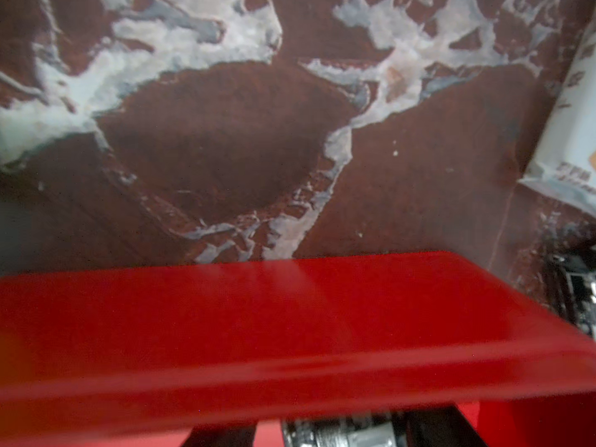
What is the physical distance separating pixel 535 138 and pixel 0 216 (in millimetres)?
179

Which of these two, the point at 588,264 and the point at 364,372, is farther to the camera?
the point at 588,264

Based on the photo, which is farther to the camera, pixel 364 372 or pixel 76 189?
pixel 76 189

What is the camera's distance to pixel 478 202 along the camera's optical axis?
0.10 meters

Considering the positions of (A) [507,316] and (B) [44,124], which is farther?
(B) [44,124]

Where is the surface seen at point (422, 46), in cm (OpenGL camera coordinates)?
(4.0, 5.3, -8.6)

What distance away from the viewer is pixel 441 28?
85 millimetres

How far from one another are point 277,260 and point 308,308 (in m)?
0.03

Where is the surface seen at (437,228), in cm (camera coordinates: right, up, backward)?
(5.2, -0.2, -9.8)

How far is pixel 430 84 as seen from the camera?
88 mm

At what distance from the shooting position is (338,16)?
0.09m

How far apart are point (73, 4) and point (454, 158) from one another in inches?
4.83

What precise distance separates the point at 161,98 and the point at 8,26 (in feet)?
0.14

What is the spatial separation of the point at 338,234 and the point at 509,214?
0.07 metres

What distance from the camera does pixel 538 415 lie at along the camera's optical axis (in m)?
0.07

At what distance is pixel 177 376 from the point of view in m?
0.05

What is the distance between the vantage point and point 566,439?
6.5 centimetres

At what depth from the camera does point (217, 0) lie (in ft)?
0.28

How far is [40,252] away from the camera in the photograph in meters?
0.10

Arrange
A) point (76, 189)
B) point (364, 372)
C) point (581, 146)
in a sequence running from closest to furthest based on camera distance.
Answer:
point (364, 372) → point (581, 146) → point (76, 189)

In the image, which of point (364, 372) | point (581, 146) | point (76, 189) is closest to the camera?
point (364, 372)

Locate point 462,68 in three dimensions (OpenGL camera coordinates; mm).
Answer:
(55, 48, -87)

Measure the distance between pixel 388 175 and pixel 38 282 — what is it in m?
0.11
